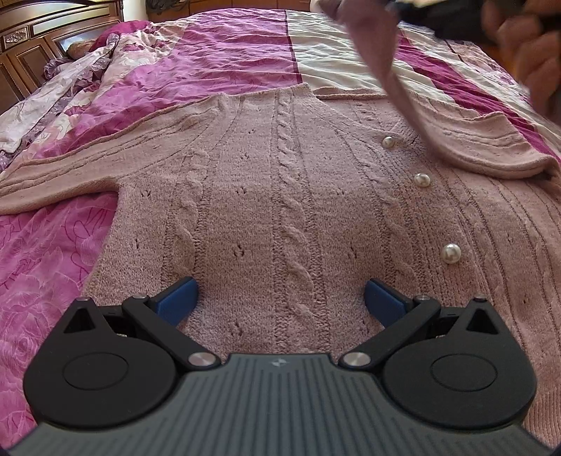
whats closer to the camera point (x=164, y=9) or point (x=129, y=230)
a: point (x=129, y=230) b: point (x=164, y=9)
a
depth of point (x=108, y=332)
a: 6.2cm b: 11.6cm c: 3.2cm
a
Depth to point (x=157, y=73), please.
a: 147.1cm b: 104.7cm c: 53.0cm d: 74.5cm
c
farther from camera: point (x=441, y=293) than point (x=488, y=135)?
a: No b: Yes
a
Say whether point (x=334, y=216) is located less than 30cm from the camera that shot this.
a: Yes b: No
a
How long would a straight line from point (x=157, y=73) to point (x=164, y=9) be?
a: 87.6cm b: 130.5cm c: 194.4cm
c
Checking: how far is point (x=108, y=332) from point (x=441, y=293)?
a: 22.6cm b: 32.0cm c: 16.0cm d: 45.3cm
c
